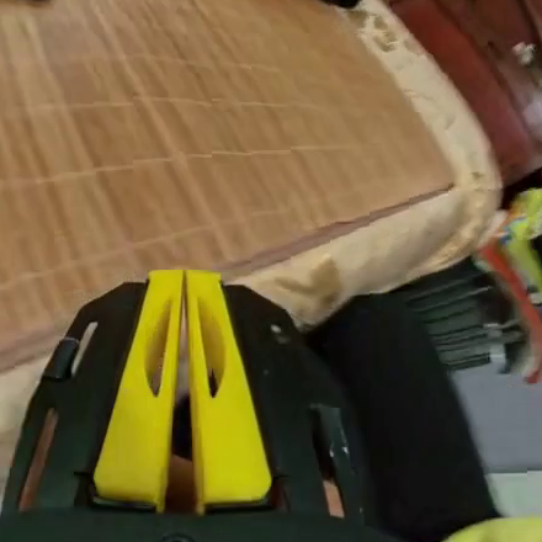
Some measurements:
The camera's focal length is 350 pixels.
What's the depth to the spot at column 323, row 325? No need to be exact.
48 centimeters.
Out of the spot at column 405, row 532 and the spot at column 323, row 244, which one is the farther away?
The spot at column 323, row 244.
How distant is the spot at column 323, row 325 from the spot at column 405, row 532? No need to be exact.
28 centimeters.
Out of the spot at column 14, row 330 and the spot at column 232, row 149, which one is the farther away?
The spot at column 232, row 149.
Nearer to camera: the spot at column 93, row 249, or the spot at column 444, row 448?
The spot at column 93, row 249.
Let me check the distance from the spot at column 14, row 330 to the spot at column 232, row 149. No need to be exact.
32 centimeters.
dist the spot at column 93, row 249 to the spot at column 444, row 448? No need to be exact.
43 centimeters.
